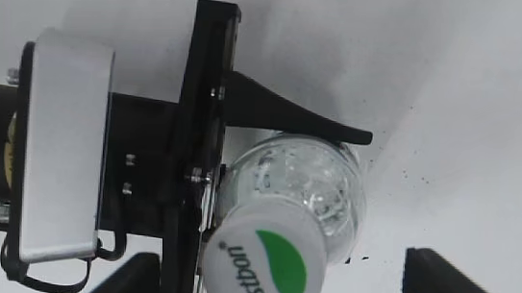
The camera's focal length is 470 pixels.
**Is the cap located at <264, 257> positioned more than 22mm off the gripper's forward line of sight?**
No

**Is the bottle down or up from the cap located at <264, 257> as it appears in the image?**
Up

